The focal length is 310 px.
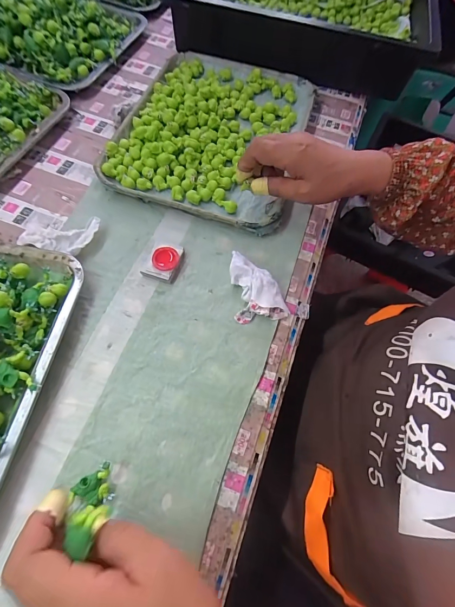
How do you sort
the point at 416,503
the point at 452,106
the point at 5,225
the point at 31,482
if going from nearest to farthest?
the point at 416,503 → the point at 31,482 → the point at 5,225 → the point at 452,106

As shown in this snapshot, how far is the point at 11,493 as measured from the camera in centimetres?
27.9

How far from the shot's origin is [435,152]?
349 mm

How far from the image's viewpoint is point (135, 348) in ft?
1.120

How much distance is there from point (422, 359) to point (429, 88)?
151.4 centimetres

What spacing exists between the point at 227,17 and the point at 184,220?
416mm

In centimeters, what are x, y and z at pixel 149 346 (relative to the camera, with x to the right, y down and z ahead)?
(-8.5, 4.7, 34.3)

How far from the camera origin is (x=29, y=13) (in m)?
0.514

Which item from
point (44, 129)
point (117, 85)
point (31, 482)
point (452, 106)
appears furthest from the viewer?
point (452, 106)

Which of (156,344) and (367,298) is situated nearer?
(156,344)

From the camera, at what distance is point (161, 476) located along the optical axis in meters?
0.292

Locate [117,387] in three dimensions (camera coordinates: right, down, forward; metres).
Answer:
(-0.113, 0.086, 0.322)

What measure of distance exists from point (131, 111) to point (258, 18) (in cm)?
27.5

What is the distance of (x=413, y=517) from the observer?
0.691 feet

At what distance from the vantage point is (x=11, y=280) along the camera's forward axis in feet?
1.147

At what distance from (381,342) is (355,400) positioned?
0.218 feet

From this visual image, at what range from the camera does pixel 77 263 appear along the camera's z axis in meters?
0.358

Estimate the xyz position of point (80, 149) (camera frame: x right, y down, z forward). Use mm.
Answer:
(-223, -234, 479)

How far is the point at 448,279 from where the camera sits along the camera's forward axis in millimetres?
642

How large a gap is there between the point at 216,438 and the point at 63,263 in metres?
0.255

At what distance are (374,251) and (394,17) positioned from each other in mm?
497

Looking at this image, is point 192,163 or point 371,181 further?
point 192,163

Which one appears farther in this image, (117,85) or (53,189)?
(117,85)
